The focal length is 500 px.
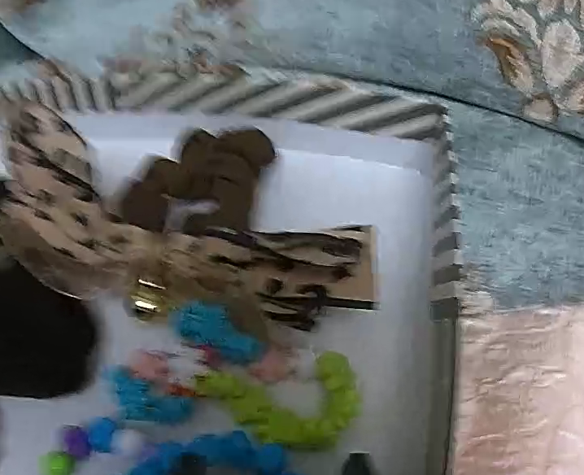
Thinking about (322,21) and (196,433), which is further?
(322,21)

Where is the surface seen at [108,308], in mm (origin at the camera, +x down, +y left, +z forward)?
(24, 65, 169)

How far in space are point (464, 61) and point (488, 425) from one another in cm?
15.8

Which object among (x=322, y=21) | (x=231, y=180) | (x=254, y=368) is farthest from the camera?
(x=322, y=21)

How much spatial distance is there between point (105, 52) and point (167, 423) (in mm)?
225

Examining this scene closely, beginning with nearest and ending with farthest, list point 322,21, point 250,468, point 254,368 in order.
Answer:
point 250,468, point 254,368, point 322,21

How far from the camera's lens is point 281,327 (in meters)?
0.155

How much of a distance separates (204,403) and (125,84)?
5.98 inches

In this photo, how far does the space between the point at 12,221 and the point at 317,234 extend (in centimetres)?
10.5

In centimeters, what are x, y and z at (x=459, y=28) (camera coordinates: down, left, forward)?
(-9.8, -7.5, 20.6)

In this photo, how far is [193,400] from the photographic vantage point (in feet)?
0.460

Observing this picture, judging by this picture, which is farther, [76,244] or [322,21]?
[322,21]

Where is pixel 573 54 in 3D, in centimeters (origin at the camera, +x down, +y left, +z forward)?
(-9.0, -12.7, 19.4)

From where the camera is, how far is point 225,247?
0.154 metres

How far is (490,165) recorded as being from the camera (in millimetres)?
209

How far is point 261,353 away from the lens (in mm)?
150

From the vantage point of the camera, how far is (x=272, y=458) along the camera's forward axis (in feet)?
0.415

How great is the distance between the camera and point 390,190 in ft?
0.677

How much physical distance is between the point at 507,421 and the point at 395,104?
0.129 metres

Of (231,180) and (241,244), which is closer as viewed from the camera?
(241,244)

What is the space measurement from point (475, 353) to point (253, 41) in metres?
0.177

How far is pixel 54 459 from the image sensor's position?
12.7 cm

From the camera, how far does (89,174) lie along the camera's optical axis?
0.162 m
